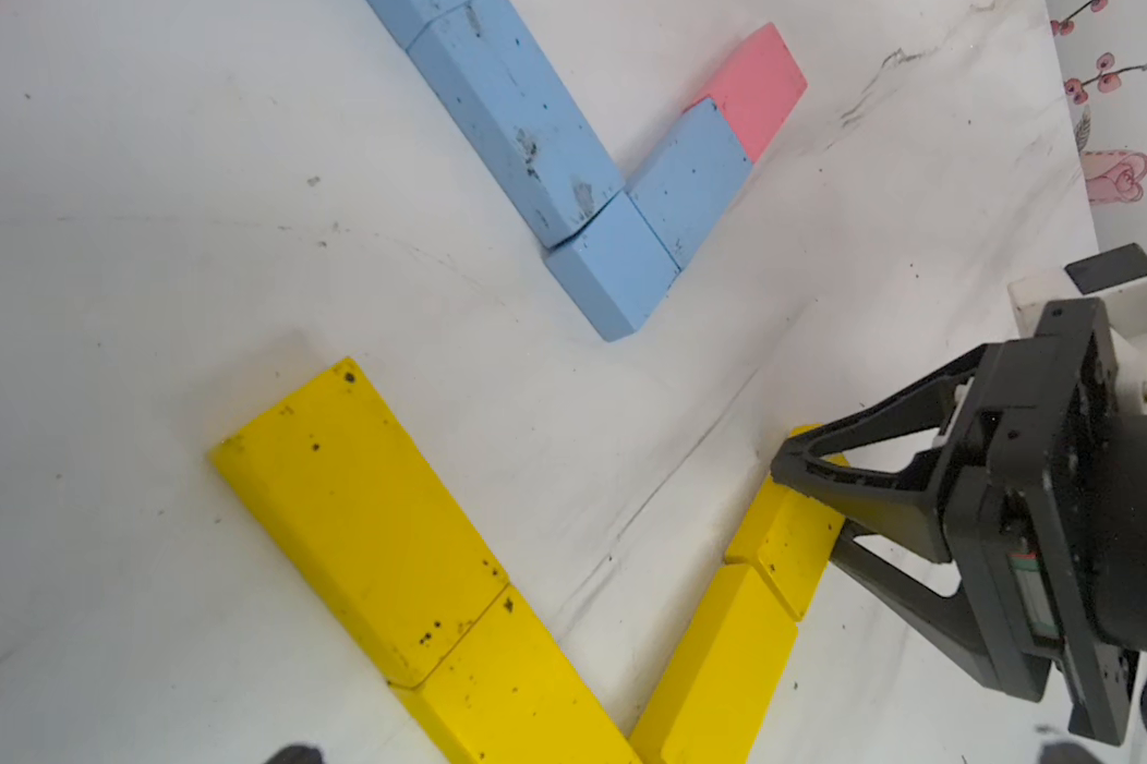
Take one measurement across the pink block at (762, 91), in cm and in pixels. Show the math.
Physical span: about 3.2 cm
Edges: (725, 62), (789, 113)
Apparent span = sqrt((789 - 725)^2 + (113 - 62)^2) = 82 px
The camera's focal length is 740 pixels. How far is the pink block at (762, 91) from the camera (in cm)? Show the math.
Distance = focal length * physical span / apparent span = 740 * 3.2 / 82 = 28.9 cm
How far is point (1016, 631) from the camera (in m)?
0.169
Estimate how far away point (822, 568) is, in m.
0.248
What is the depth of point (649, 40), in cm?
26.0
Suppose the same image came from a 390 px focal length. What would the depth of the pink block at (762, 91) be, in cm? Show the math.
Distance = focal length * physical span / apparent span = 390 * 3.2 / 82 = 15.2 cm
